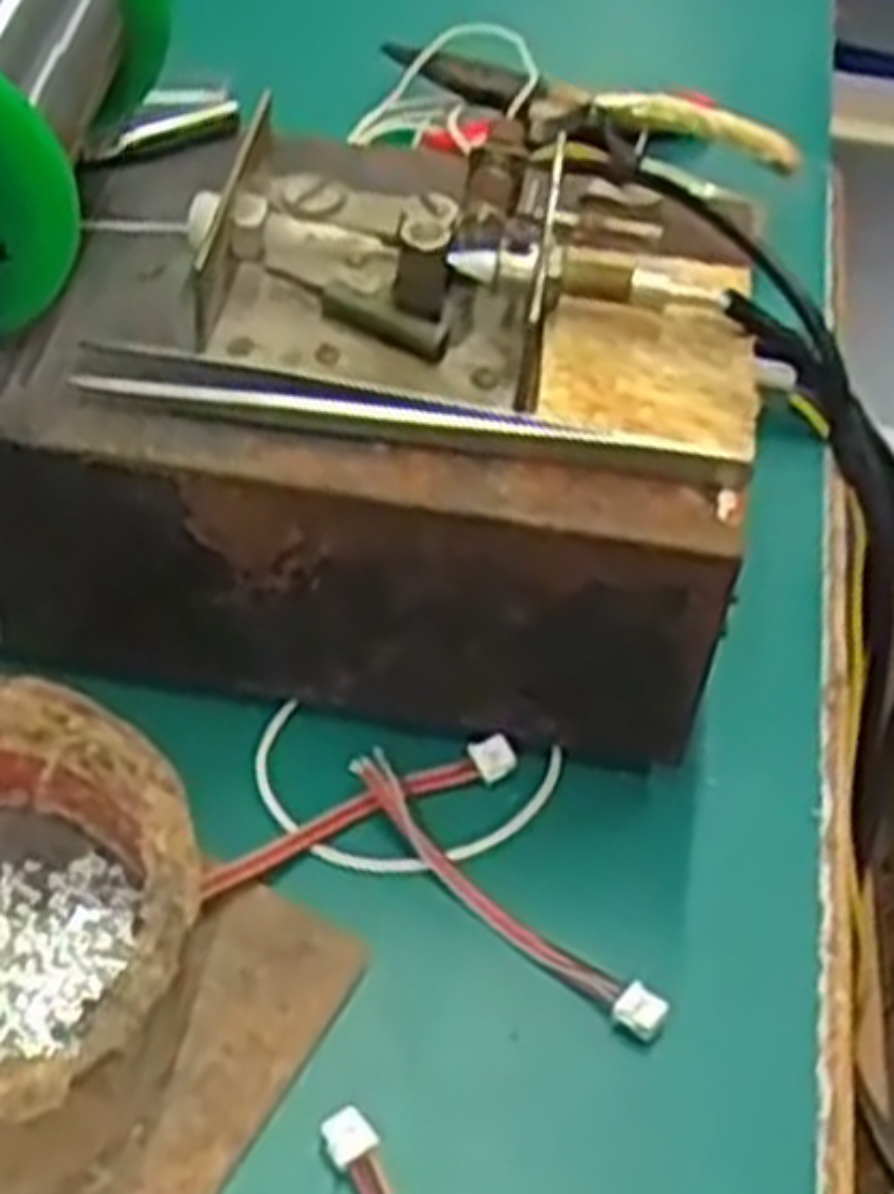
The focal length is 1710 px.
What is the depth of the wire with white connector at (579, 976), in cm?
32.6
